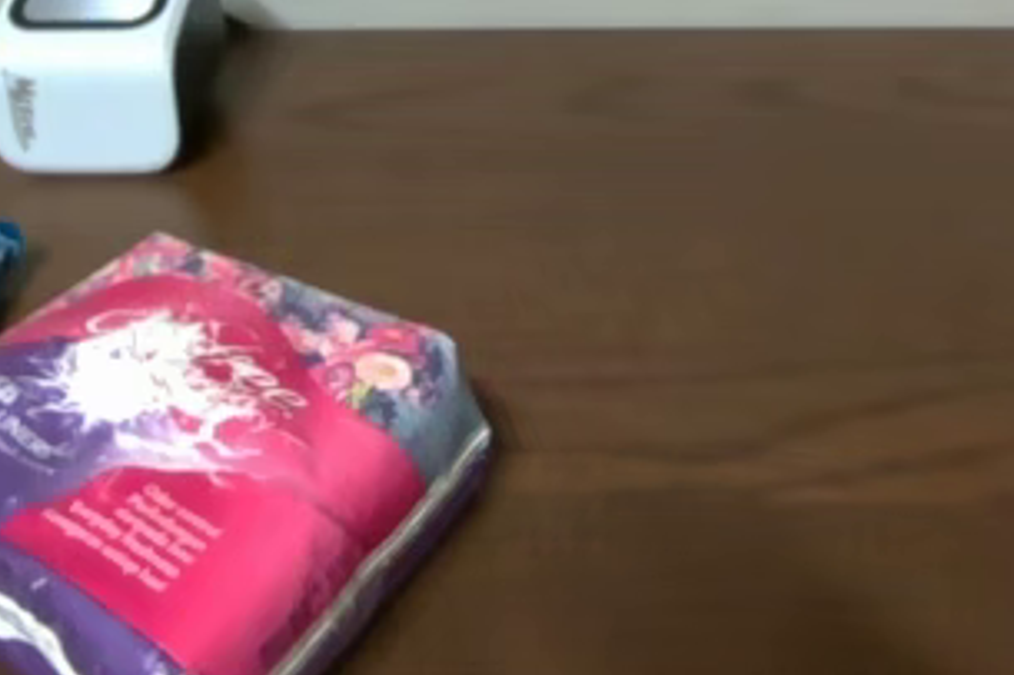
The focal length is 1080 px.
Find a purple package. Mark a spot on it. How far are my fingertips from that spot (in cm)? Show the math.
Where the fingertips would meet: at (493, 588), depth ~ 9.5 cm
Purple package: at (197, 450), depth ~ 25.5 cm
Ahead = object depth - fingertip depth = 25.5 - 9.5 = 16.0 cm
Right of the fingertips ~ -7.0 cm
Down from the fingertips ~ 2.6 cm
Total distance = sqrt(ahead**2 + right**2 + down**2) = sqrt(16.0**2 + (-7.0)**2 + 2.6**2) = 17.7 cm
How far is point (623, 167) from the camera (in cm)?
47.6
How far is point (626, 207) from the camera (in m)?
0.446
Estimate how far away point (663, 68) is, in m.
0.559
